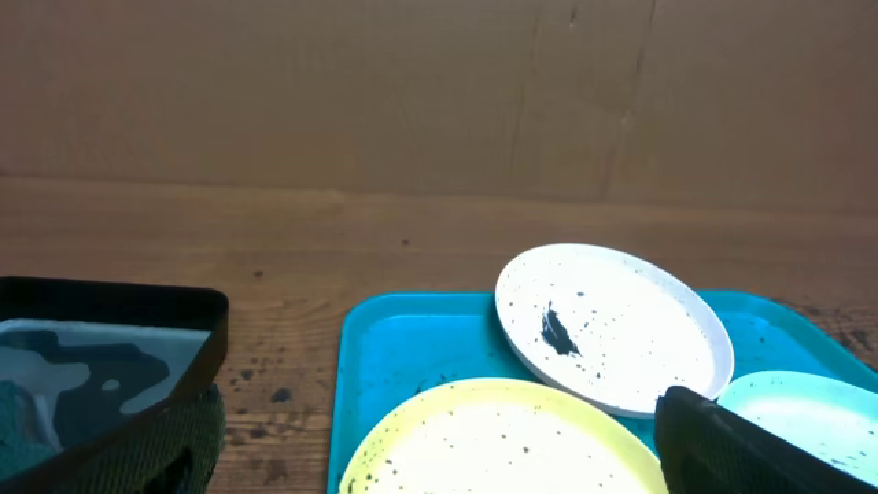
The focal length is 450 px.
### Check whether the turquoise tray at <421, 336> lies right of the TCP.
No.

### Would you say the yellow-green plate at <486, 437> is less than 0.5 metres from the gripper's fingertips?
Yes.

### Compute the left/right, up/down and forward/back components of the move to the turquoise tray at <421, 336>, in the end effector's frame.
Left: 0.014 metres, down: 0.148 metres and forward: 0.218 metres.

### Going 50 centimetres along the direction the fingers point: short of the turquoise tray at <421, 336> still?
No.

